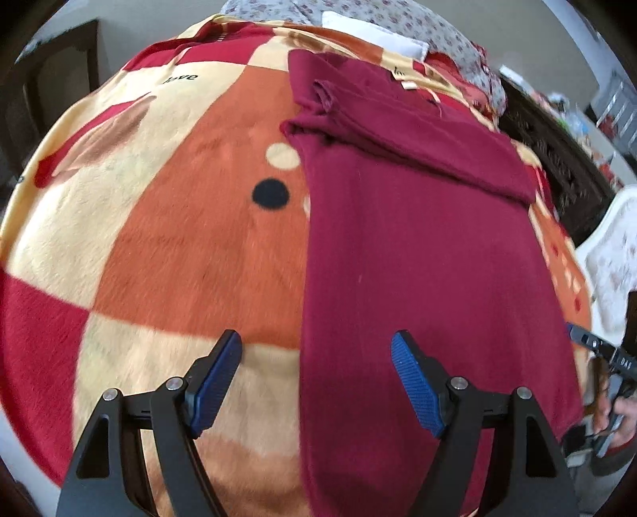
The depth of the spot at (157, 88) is 18.1 cm.
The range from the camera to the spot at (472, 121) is 30.8 cm.
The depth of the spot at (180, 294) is 12.0 cm.
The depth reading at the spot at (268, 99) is 22.2 cm.
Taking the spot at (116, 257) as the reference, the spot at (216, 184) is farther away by 4.7 cm.
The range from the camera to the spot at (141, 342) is 10.1 cm.
